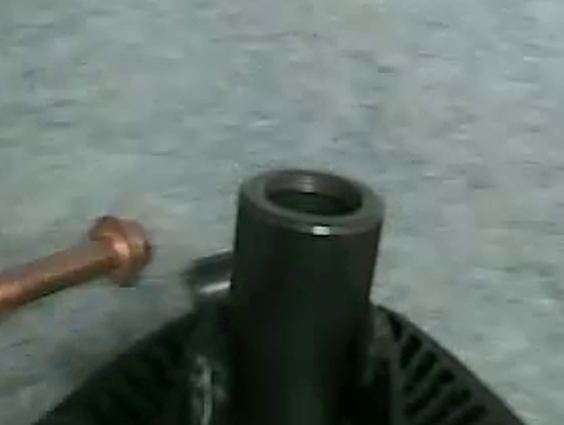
distance from camera to the spot at pixel (x=524, y=260) (centimeters): 25.9
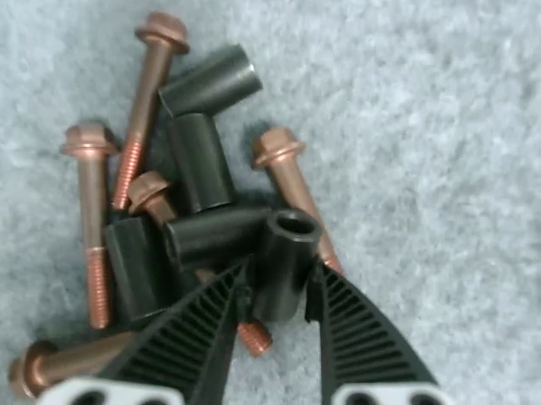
distance from camera to the spot at pixel (x=190, y=82) (centimeters): 13.3
